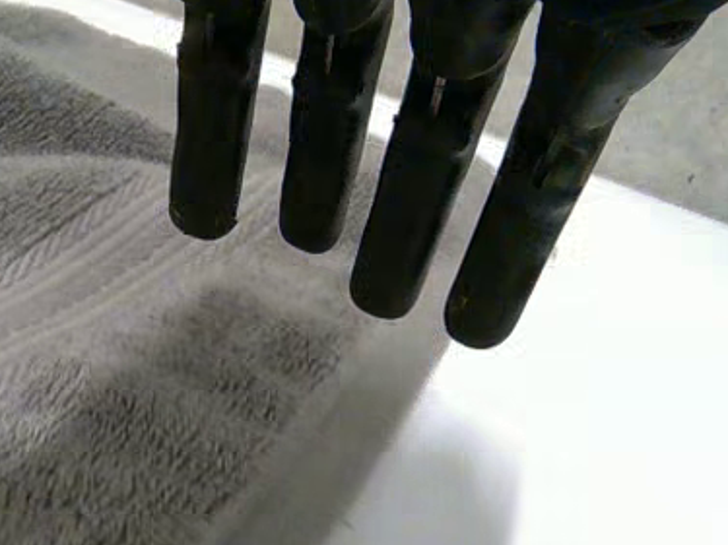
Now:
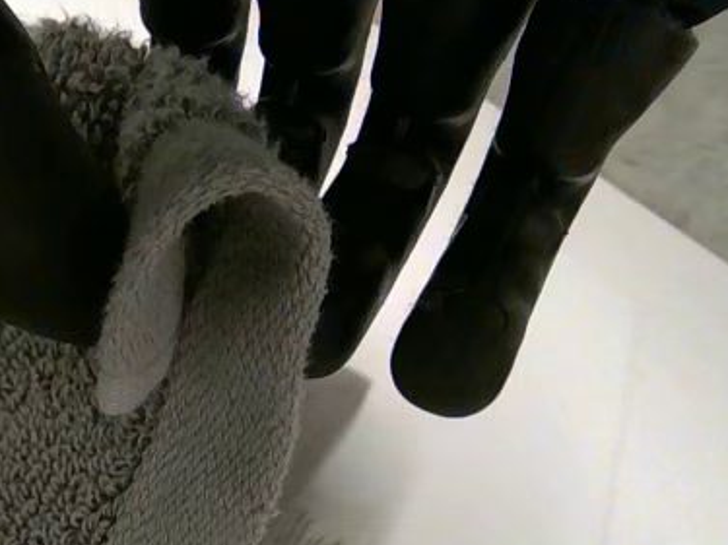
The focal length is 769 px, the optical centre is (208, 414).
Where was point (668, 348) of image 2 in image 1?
out of view
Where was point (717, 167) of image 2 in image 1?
out of view
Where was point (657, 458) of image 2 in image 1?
out of view
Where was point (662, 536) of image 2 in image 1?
out of view
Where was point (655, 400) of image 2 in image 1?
out of view
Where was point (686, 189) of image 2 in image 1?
out of view
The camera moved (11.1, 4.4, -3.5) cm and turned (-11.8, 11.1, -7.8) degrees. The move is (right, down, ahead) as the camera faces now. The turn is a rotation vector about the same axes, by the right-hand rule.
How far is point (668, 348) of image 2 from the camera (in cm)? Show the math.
Same point in image 1: out of view, so can't triangulate
Depth ≈ 39.3 cm
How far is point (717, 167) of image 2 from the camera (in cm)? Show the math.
Same point in image 1: out of view, so can't triangulate
Depth ≈ 50.5 cm
